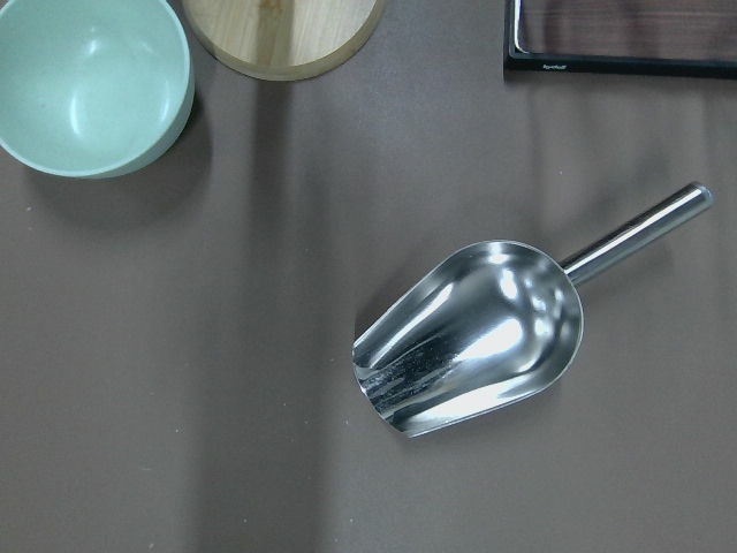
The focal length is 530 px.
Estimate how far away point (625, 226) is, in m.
0.319
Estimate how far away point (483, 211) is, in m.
0.367
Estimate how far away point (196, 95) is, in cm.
38.0
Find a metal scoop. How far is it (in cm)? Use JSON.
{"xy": [485, 333], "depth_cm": 34.0}
